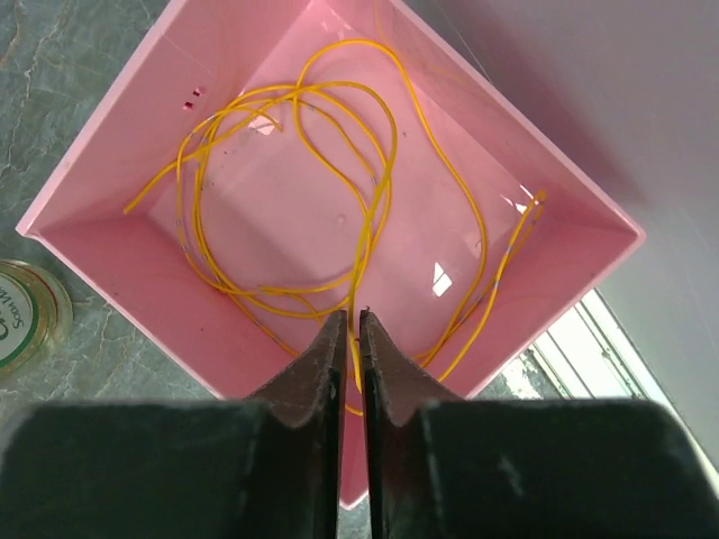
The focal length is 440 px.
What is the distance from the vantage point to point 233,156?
221 millimetres

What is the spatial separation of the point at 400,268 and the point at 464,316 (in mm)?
40

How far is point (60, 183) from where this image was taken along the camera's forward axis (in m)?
0.15

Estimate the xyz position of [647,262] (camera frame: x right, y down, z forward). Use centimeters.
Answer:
(10.8, -0.3, 16.2)

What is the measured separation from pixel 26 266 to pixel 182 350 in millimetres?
130

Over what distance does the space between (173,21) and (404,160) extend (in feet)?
0.37

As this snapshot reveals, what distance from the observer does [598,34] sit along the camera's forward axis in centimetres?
10.5

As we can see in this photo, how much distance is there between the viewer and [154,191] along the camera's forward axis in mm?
218

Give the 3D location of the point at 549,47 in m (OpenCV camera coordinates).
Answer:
(0.057, -0.066, 0.128)

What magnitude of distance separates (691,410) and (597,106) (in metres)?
0.18

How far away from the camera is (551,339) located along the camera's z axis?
0.23 metres

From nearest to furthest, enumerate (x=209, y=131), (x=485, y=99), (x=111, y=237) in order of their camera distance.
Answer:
(x=485, y=99), (x=111, y=237), (x=209, y=131)

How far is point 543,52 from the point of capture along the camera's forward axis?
134mm

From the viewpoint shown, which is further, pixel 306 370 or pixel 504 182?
pixel 504 182

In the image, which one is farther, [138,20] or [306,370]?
[138,20]

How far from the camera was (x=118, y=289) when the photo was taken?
0.17 m

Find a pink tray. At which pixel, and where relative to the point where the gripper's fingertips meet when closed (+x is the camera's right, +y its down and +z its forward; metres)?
(114, 258), offset (-0.101, -0.023, 0.035)

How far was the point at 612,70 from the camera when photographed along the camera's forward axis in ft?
0.36

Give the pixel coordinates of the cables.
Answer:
[392,157]
